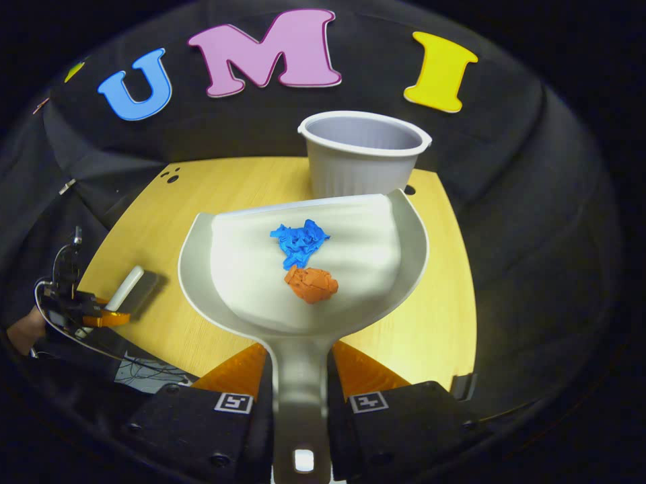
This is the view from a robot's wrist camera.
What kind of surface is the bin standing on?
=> A light wooden tabletop.
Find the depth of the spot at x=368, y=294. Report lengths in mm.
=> 160
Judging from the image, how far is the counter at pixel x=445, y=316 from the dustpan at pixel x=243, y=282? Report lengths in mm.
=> 237
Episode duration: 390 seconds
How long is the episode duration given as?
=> The episode duration is given as 390 seconds.
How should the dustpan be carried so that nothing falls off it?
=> Keep it level and move slowly.
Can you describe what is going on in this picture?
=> A gripper is holding a pale dustpan with a crumpled blue piece and a crumpled orange piece on it. Behind it, a grey bin stands on a light wooden table. Large colourful letters are fixed to a black backdrop, and another gripper is visible on the left.
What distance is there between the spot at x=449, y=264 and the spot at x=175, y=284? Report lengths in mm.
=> 392
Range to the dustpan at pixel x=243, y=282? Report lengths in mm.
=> 168
